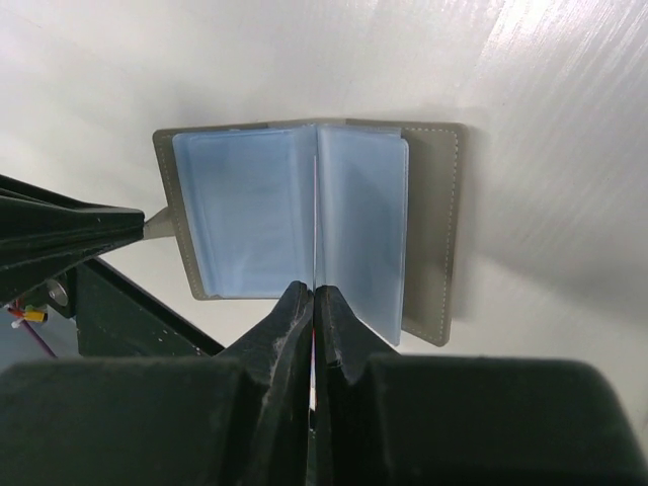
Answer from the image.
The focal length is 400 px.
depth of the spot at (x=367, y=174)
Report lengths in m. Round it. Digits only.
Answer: 0.18
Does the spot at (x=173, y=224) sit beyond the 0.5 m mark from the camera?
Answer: no
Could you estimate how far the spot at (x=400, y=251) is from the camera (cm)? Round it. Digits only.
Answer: 19
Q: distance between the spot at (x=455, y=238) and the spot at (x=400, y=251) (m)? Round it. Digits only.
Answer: 0.03
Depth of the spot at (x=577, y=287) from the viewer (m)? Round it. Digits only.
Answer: 0.17
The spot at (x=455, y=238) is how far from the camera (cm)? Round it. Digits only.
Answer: 19
